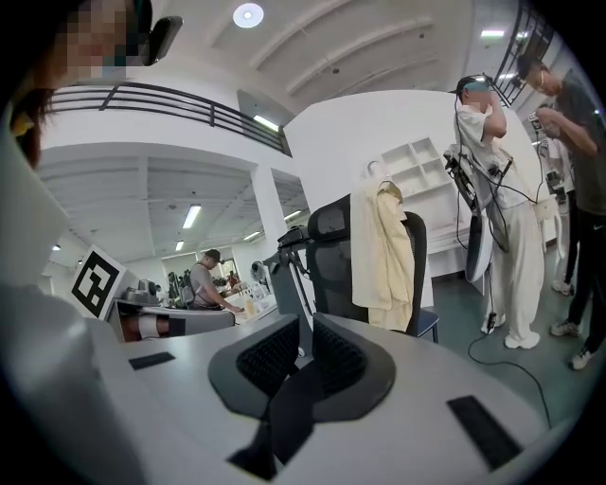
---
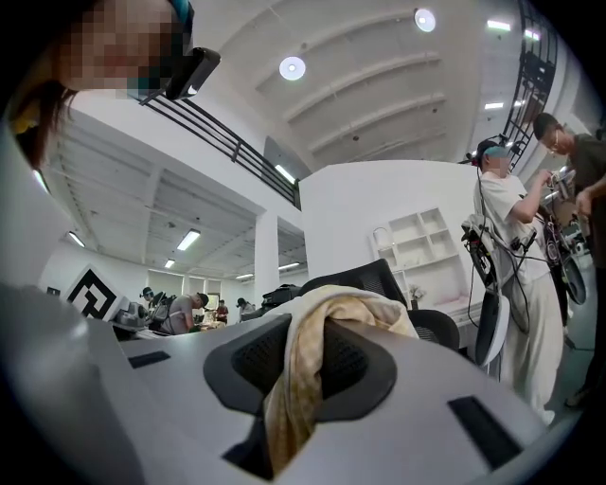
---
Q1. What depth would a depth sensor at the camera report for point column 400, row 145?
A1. approx. 3.83 m

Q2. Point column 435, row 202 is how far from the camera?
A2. approx. 1.46 m

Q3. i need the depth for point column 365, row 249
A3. approx. 1.87 m

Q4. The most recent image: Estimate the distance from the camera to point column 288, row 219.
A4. approx. 2.35 m

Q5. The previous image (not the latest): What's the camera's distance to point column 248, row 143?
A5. approx. 1.76 m

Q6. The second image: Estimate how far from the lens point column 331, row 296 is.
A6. approx. 0.09 m

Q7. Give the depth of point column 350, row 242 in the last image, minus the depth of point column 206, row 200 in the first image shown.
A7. -0.51 m

